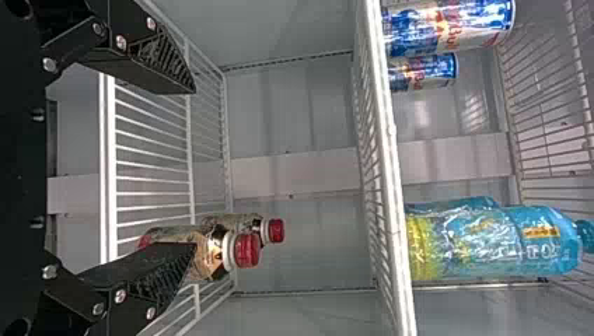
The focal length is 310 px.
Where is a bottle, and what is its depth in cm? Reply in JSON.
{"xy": [227, 251], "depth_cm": 32.8}
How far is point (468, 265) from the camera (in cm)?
28.6
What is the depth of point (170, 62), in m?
0.143
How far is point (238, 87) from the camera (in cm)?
67.3
